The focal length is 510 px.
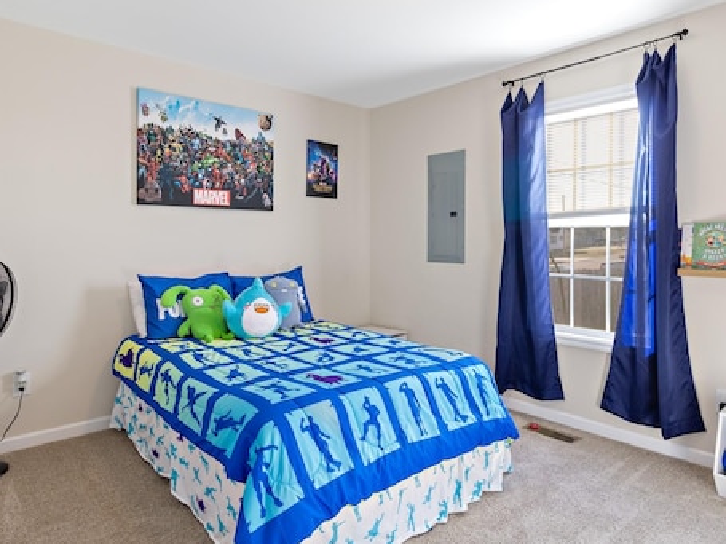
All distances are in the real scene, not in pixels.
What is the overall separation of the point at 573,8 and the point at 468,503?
2590 mm

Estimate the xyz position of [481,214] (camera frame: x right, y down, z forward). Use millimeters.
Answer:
(889, -435, 3799)

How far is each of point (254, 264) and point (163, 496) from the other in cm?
192

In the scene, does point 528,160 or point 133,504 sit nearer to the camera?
point 133,504

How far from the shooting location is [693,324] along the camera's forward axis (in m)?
2.76

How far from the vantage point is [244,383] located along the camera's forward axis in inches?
87.0

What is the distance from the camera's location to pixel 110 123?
10.7ft

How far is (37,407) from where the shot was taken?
309 cm

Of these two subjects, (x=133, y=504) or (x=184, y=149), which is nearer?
(x=133, y=504)

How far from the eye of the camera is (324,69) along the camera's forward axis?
368 centimetres

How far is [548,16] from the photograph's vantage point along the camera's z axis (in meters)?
2.79

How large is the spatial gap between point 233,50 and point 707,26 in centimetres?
278

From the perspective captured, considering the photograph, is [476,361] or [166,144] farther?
[166,144]

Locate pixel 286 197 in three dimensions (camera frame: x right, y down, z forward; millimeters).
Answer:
(-625, -618, 4157)

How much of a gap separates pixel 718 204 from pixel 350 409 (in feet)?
7.25

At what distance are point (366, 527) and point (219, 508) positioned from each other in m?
0.58

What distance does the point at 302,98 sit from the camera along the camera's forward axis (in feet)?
13.9

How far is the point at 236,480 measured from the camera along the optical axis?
1.83 m

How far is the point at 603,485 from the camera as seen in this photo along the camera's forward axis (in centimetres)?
256

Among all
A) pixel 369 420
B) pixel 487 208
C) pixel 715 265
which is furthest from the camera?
pixel 487 208

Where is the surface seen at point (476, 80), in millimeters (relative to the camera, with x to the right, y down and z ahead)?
(860, -1454, 3799)

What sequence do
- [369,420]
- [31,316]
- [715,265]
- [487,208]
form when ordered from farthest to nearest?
[487,208], [31,316], [715,265], [369,420]

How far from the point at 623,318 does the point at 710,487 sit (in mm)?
931
